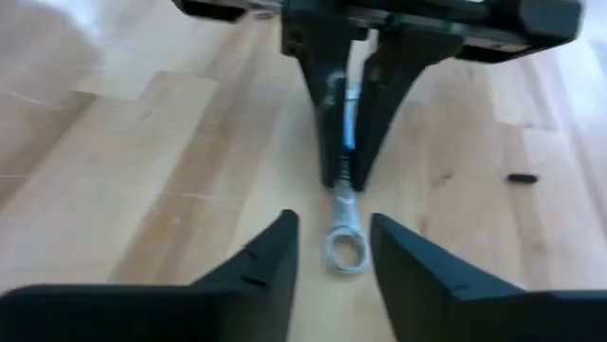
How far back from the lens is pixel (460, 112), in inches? 7.7 in
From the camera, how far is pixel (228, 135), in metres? 0.176 m
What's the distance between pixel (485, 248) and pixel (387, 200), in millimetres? 50 mm
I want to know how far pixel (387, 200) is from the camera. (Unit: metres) 0.157 m
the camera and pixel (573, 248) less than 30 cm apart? yes
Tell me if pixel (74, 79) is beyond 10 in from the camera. no
